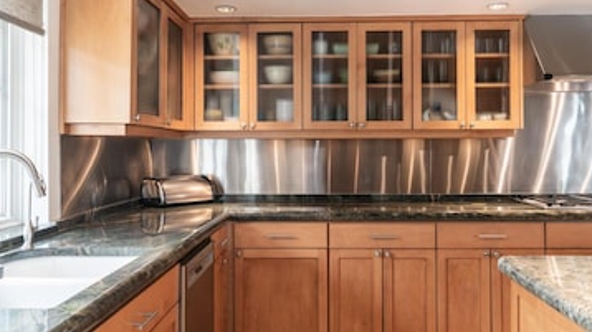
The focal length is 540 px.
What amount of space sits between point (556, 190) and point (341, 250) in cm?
158

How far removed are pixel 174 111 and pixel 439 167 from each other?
5.66 ft

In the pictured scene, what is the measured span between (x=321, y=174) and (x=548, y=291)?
2.29 m

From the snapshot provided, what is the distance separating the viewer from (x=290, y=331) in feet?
9.74

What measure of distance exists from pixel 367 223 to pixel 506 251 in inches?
29.8

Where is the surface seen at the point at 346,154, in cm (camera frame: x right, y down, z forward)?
(34, -8, 354)

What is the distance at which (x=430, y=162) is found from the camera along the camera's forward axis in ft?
11.5

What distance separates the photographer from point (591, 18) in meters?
3.08

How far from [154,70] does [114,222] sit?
2.54 feet

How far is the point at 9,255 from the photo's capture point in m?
1.88

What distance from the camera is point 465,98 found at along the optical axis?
3181mm

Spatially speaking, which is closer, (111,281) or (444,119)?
(111,281)

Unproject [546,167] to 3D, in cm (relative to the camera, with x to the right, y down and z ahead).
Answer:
(164, 1, 346)

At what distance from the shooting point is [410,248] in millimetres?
2919

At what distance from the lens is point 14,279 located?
5.60ft

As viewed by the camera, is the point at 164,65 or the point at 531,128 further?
the point at 531,128

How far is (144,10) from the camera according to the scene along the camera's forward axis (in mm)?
2563

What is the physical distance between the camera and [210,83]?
3.33 meters

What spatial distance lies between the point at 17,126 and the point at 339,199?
1960mm

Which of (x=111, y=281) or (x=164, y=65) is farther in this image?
(x=164, y=65)

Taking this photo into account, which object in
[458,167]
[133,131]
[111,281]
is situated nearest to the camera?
[111,281]

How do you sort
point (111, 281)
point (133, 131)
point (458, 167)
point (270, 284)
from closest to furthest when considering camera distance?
point (111, 281) < point (133, 131) < point (270, 284) < point (458, 167)

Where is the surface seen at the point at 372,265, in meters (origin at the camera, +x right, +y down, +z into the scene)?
(0.42, 0.53, 2.93)
